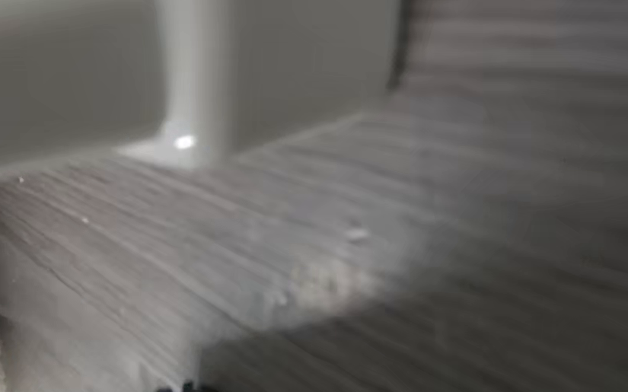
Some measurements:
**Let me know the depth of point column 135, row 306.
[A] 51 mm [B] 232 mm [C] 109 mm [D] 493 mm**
C

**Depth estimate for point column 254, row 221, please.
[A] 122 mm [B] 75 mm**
B

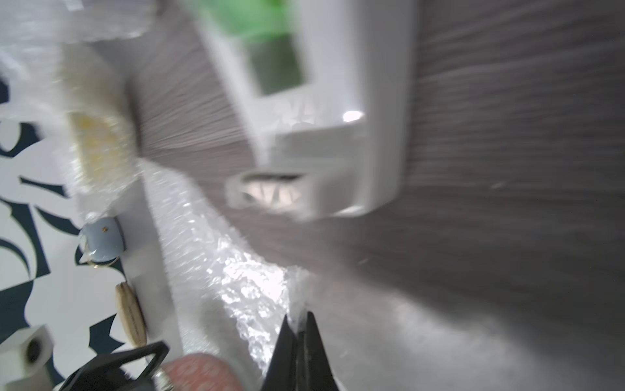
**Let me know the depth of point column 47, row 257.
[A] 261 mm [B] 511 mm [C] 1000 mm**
B

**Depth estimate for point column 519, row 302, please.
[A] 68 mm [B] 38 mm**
A

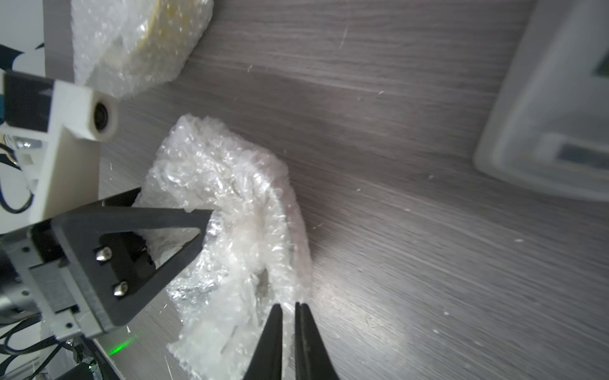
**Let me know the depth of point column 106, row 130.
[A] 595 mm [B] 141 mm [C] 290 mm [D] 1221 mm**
B

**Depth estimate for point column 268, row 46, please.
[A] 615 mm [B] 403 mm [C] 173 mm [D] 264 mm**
C

